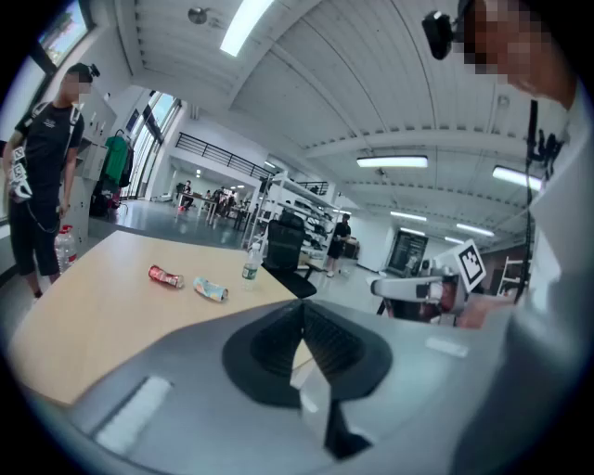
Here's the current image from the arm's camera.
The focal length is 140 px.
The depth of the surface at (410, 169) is 7.1 feet.
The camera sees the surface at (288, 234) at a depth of 5.1 feet.
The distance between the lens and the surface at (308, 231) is 10.0 feet.
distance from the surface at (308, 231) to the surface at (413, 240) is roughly 15.8 feet
